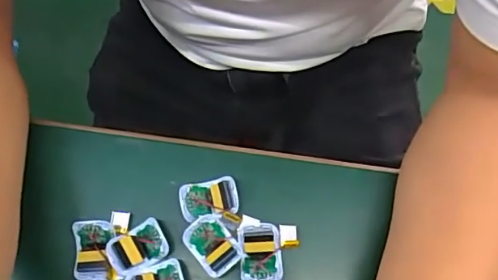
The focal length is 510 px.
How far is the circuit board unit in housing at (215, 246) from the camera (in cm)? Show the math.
Edges: (194, 221), (231, 268)
Real size: about 4.3 cm
Apparent size = sqrt((231 - 194)^2 + (268 - 221)^2) = 60 px
Distance from the camera = focal length * real size / apparent size = 510 * 4.3 / 60 = 36.5 cm
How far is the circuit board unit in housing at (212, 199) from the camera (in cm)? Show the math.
Edges: (180, 205), (238, 193)
Real size: about 4.4 cm
Apparent size = sqrt((238 - 180)^2 + (205 - 193)^2) = 59 px
Distance from the camera = focal length * real size / apparent size = 510 * 4.4 / 59 = 38.0 cm
